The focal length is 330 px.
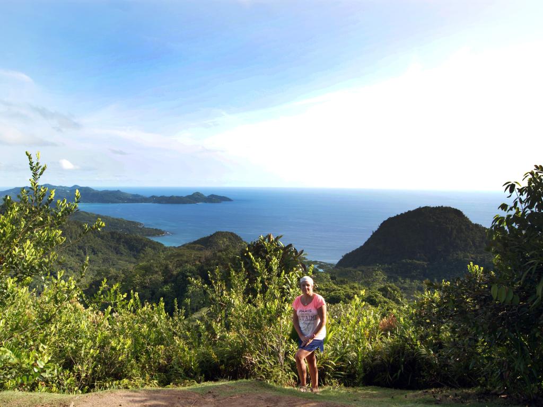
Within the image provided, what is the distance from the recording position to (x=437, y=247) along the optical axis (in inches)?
2584

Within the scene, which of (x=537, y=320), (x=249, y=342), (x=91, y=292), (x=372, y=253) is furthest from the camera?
(x=372, y=253)

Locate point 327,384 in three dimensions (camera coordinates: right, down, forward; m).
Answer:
(0.95, 3.08, 5.68)

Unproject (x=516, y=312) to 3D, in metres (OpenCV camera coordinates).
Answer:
(2.69, 1.19, 3.66)

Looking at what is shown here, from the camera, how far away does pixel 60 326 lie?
191 inches

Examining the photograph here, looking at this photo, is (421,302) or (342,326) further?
(342,326)

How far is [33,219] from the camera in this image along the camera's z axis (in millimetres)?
4469

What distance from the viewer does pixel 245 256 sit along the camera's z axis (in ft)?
34.9

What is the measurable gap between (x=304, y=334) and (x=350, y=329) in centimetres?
168

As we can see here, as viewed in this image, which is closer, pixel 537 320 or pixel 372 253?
pixel 537 320

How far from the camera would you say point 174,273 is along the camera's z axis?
134 ft

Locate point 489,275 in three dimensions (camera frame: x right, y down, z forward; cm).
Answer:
(283, 94, 433)

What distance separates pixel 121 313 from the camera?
21.8 ft

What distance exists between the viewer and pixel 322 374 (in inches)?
233

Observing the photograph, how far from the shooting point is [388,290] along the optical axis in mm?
30219

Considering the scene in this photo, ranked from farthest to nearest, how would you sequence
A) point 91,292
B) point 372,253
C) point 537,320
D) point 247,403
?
1. point 372,253
2. point 91,292
3. point 247,403
4. point 537,320

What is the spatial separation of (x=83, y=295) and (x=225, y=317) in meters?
3.69

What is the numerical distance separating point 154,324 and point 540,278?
6.33 metres

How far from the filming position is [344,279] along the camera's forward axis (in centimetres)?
4078

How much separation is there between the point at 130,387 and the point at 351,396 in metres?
3.29

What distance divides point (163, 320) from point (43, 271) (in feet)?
10.1

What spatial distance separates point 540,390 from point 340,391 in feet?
8.34

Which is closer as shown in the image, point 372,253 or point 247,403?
point 247,403
